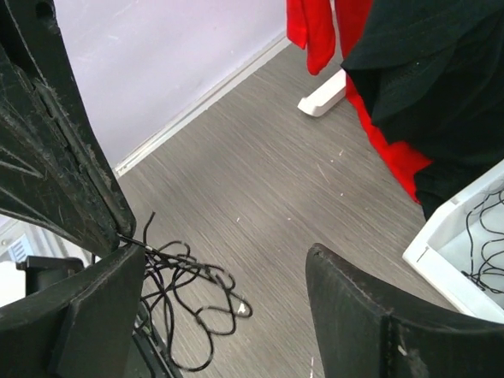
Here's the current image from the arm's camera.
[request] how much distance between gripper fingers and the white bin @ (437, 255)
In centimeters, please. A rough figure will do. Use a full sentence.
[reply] From the fingertips, the distance to the white bin comes to 29 centimetres.
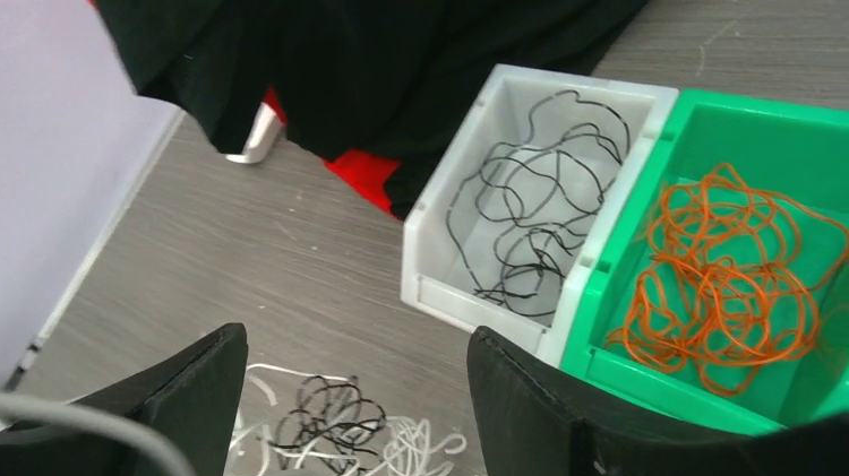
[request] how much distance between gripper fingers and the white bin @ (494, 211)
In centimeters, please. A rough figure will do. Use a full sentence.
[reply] From the fingertips, the distance to the white bin comes to 27 centimetres.
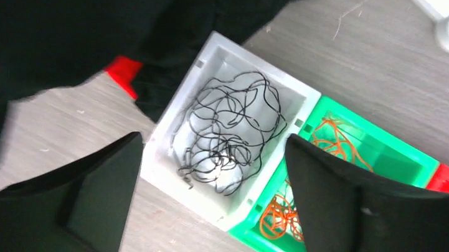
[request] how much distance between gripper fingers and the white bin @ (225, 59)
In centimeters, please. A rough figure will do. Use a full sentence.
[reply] From the fingertips, the distance to the white bin comes to 16 centimetres.
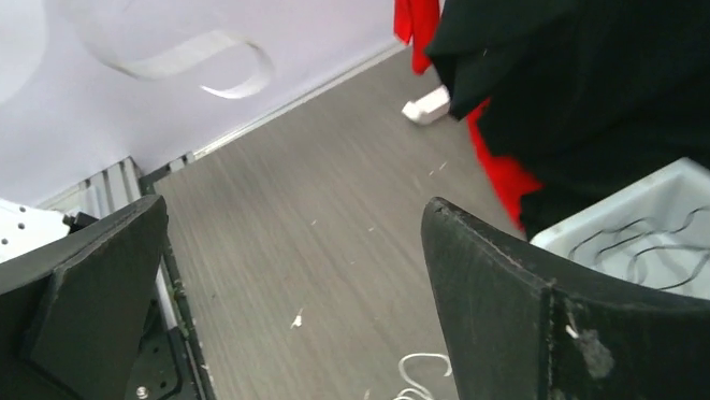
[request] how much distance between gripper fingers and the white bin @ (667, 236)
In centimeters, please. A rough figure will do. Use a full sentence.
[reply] From the fingertips, the distance to the white bin comes to 39 centimetres.
